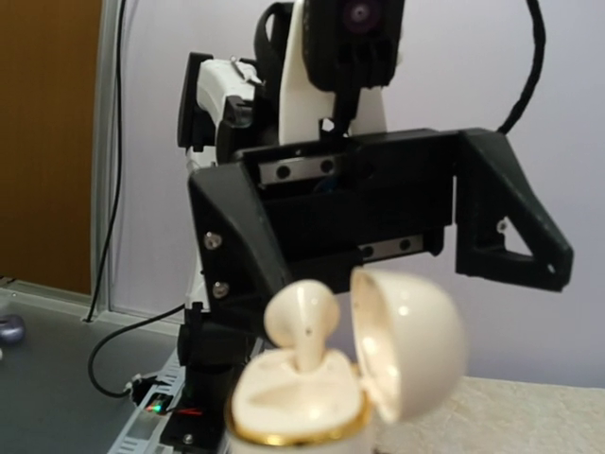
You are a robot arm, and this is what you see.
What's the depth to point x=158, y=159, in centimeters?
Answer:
77.1 cm from the camera.
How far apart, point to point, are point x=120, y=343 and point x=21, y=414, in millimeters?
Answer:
My estimate is 219 mm.
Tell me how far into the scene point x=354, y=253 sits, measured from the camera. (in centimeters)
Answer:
Point x=354, y=253 sits about 21.9 cm away.
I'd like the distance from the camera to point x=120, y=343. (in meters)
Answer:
Estimated at 0.730 m.
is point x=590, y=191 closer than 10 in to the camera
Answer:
nope
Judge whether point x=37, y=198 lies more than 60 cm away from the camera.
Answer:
yep
